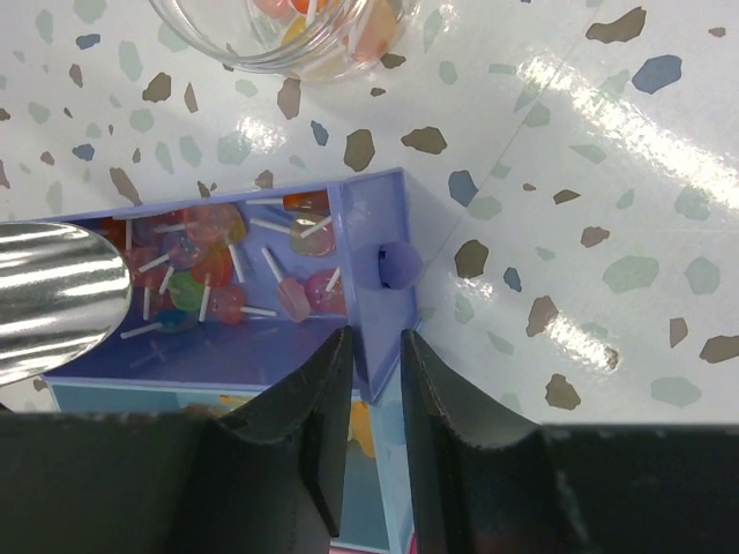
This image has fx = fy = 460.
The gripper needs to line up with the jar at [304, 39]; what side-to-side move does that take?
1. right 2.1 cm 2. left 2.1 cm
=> 2.
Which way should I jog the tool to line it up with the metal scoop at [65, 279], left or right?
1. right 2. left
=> 2.
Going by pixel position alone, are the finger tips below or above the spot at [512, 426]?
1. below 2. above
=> 2.
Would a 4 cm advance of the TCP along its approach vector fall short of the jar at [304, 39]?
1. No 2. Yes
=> 2.
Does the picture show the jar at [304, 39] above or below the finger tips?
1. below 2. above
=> 2.
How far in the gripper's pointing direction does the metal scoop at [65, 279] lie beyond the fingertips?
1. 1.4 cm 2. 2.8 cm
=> 2.
